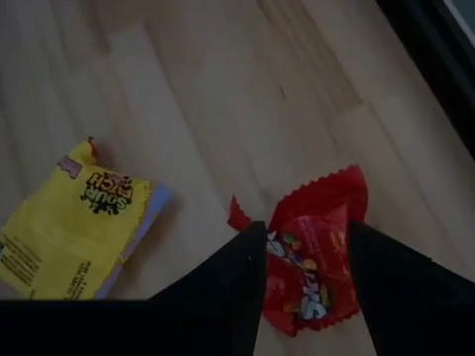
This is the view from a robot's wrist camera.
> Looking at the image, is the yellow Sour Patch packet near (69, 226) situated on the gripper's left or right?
left
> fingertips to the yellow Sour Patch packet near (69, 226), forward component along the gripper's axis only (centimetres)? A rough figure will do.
4
